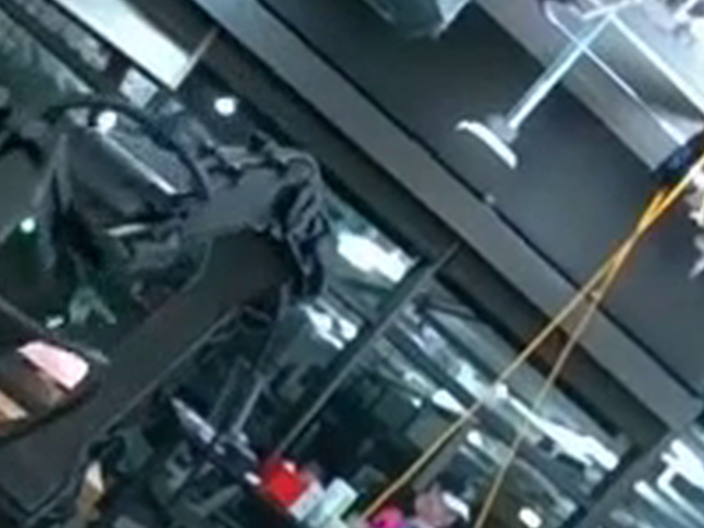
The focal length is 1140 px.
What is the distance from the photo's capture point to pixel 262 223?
692mm

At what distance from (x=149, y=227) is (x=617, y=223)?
4.411 metres

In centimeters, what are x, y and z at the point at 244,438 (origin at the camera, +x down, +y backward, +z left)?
(68.6, -451.2, 42.7)

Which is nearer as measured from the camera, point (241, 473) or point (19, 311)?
point (19, 311)

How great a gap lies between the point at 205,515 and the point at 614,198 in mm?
2028

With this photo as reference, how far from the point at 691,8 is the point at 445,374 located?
5.163ft

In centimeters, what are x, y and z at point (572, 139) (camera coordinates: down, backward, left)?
(-47.3, -478.6, -82.4)

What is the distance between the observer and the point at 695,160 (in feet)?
15.749

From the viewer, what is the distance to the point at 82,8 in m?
4.406

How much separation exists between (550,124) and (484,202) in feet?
1.285

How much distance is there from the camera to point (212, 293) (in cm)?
73.6

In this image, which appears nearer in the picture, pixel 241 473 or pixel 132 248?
pixel 132 248

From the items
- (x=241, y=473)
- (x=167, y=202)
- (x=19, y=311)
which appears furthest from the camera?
(x=241, y=473)

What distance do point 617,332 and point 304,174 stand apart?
421.3 centimetres

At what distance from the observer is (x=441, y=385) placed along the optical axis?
15.262 ft

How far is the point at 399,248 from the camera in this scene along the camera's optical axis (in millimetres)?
4643

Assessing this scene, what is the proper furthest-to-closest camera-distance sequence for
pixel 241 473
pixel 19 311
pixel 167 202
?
pixel 241 473, pixel 167 202, pixel 19 311

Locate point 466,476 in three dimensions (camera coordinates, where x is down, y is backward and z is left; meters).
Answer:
(0.846, -4.656, -0.438)

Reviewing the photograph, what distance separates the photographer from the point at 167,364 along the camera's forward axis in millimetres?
717

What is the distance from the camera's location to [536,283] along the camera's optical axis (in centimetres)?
473.7

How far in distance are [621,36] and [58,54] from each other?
203.0cm

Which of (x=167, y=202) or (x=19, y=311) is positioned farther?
(x=167, y=202)

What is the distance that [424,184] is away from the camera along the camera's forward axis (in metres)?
4.672
